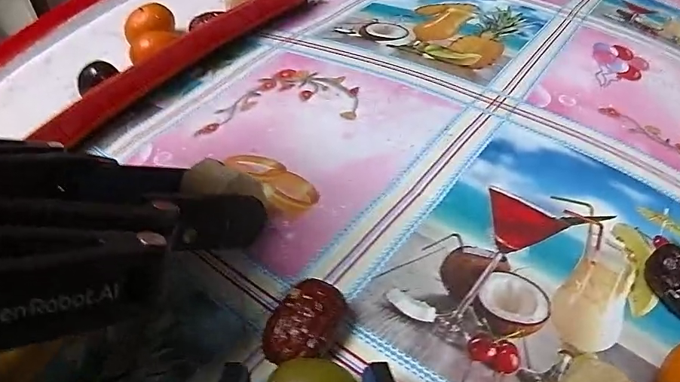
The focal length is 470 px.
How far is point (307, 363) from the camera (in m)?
0.123
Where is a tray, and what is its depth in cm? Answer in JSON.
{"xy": [19, 91], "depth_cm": 30.8}
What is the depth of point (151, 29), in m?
0.279
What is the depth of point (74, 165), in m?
0.150
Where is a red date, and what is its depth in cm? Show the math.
Location: (300, 329)
Edges: (278, 363), (331, 284)
Apparent size = √((331 − 278)² + (363 − 284)²) = 95 px
Actual size ≈ 2.8 cm
Distance from the camera = focal length × actual size / apparent size = 470 × 2.8 / 95 = 13.9 cm
